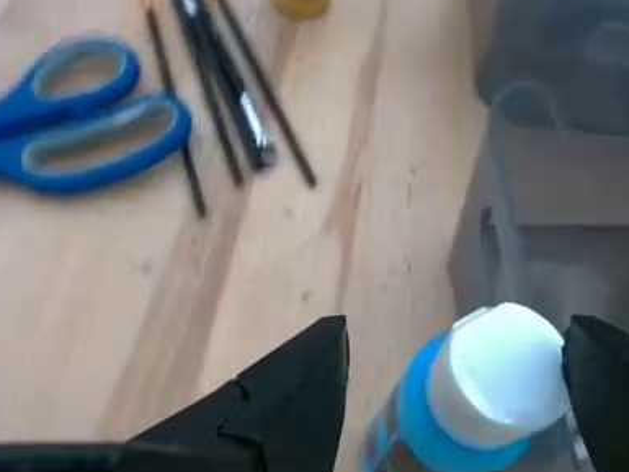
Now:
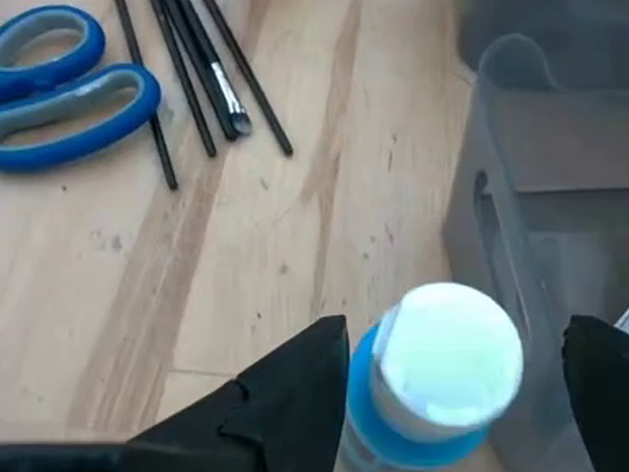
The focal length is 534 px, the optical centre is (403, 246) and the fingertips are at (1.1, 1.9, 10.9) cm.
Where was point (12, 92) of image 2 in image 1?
[52, 119]
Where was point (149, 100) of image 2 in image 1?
[181, 129]
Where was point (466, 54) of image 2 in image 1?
[482, 91]
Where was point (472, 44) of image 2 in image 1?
[489, 83]
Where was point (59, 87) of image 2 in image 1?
[97, 114]
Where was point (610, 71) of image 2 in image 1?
[619, 113]
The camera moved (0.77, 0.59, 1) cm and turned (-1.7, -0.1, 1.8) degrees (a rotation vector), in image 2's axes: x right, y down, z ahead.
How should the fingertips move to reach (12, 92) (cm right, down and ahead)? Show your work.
Same point in image 1: (52, 119)
Lens distortion: small
Corrected for the turn = (52, 119) rotated by (1.7, 0.1, -1.8) degrees = (47, 113)
Shift in x = 47 - 12 = 35 px
Pixels from centre = 47 - 403 = -356 px
Depth = (focal length * move right - pixels from centre * move ahead) / shift = (534 * 0.77 - (-356) * 1) / 35 = (411.18 - (-356)) / 35 = 767.18 / 35 = 21.9 cm
Right of the camera: about -16.3 cm
Down from the camera: about -6.4 cm
Offset = (right, down, depth) - fingertips = (-16.3, -6.4, 21.9) - (1.1, 1.9, 10.9) = (-17.4, -8.3, 11.0) cm
Would the fingertips close on that exact spot? no
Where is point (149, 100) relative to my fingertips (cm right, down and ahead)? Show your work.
Same point in image 1: (181, 129)
Lens distortion: small
Corrected for the turn = (181, 129) rotated by (1.7, 0.1, -1.8) degrees = (177, 119)
Shift in x = 177 - 149 = 28 px
Pixels from centre = 177 - 403 = -226 px
Depth = (focal length * move right - pixels from centre * move ahead) / shift = (534 * 0.77 - (-226) * 1) / 28 = (411.18 - (-226)) / 28 = 637.18 / 28 = 22.8 cm
Right of the camera = (x - centre x) * depth / focal length = (149 - 403) * 22.8 / 534 = -10.8 cm
Down from the camera = (y - centre y) * depth / focal length = (100 - 246) * 22.8 / 534 = -6.2 cm
Offset = (right, down, depth) - fingertips = (-10.8, -6.2, 22.8) - (1.1, 1.9, 10.9) = (-11.9, -8.1, 11.9) cm
Would the fingertips close on that exact spot? no
